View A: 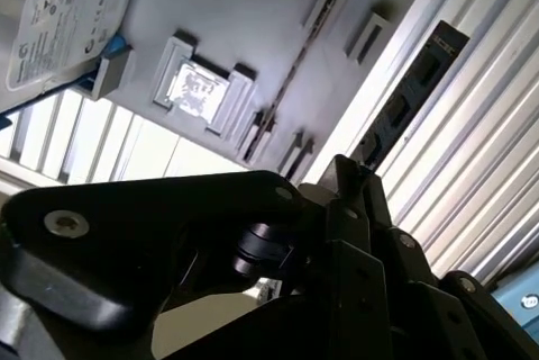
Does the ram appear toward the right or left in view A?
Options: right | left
right
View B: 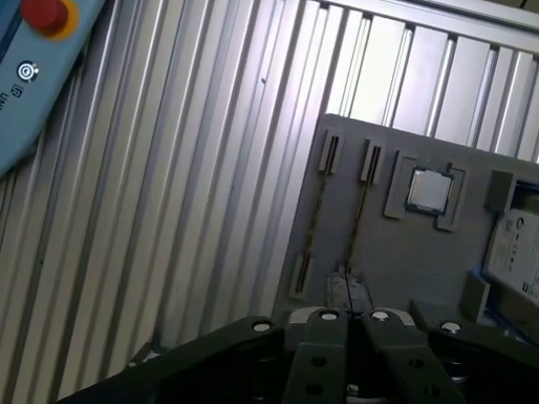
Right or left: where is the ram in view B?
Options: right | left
right
